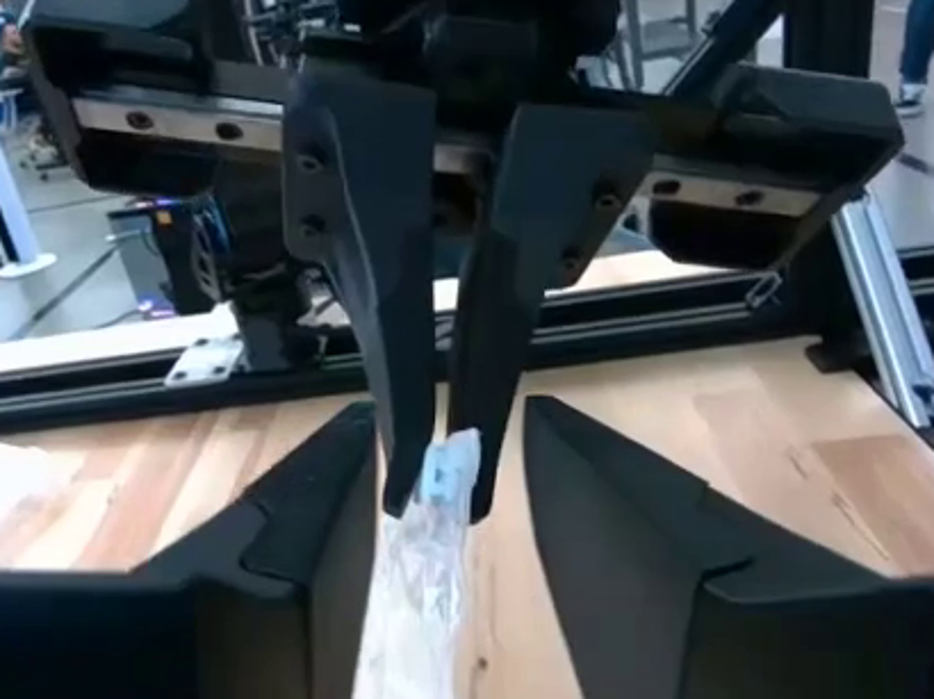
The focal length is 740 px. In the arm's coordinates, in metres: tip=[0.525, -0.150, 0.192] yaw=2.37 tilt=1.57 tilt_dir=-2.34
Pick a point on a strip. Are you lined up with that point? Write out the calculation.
Strip: pixel (415, 568)
Going straight down, the gripper lands: below the picture
Error right in the picture ≈ -0.010 m
Error up in the picture ≈ 0.007 m
Picture right, in the arm's axes = (cos(yaw), sin(yaw)) = (cos(2.37), sin(2.37)) = (-0.717, 0.697)
Picture up, in the arm's axes = (-sin(yaw), cos(yaw)) = (-0.697, -0.717)
Move = error right × picture right + error up × picture up = -0.010 × (-0.717, 0.697) + 0.007 × (-0.697, -0.717) = (0.002, -0.012) m
Target = tip + move = (0.525, -0.150) + (0.002, -0.012) = (0.527, -0.162) m
Length of the move = √(0.002² + (-0.012)²) = 0.012 m
Lined up (within 0.02 m)? 0.012 < 0.02, so yes
